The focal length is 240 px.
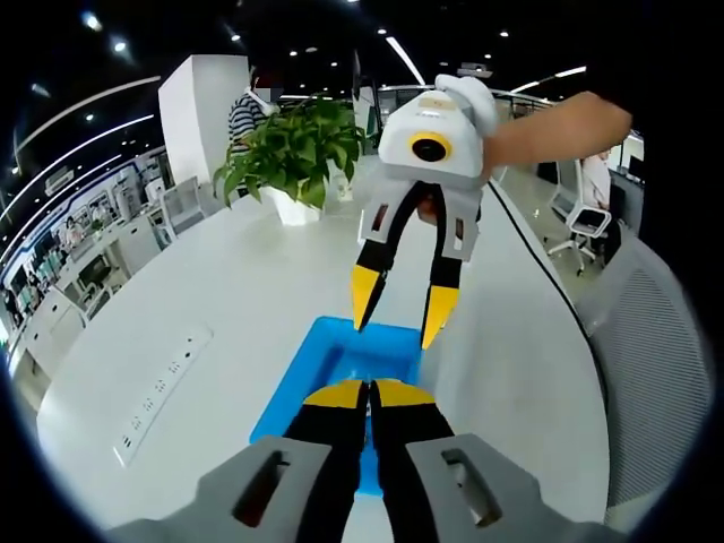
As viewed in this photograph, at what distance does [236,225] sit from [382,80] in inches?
222.69

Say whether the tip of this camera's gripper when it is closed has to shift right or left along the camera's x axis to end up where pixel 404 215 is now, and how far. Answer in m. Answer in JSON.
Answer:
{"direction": "right", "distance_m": 0.027}

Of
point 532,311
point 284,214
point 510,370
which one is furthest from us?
point 284,214

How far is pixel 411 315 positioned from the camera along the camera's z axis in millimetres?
329

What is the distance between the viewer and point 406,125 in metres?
0.128

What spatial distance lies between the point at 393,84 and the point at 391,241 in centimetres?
610.9

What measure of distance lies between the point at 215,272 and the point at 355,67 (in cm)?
168.2

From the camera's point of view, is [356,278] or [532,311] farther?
[532,311]

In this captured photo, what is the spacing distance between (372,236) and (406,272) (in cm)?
23.8

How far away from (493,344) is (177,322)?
0.532 metres

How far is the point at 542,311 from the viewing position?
0.292m

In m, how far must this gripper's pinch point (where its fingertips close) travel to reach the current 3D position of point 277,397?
0.128

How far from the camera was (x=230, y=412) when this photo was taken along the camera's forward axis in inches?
8.47

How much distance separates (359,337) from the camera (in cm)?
26.6

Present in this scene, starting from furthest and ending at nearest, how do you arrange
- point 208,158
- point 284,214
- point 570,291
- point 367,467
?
point 208,158, point 570,291, point 284,214, point 367,467

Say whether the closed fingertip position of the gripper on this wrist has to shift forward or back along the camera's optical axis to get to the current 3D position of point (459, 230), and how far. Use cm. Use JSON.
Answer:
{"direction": "forward", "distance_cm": 5.7}

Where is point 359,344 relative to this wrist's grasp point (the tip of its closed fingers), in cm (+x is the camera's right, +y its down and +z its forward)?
(-1.2, 2.6, 15.6)

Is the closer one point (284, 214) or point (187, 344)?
point (187, 344)

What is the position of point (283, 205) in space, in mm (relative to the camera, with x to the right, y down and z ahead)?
(-227, -183, 606)

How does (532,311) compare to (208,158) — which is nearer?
(532,311)

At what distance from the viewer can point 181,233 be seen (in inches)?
69.25

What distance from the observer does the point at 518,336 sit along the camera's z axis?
267 mm

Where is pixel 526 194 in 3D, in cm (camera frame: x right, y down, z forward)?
(247.0, -121.3, 295.6)

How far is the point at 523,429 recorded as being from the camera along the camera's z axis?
16.8cm

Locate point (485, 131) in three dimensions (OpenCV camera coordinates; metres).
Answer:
(0.085, -0.101, 0.135)

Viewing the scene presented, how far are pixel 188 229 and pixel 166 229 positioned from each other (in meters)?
0.236

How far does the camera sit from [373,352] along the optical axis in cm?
27.2
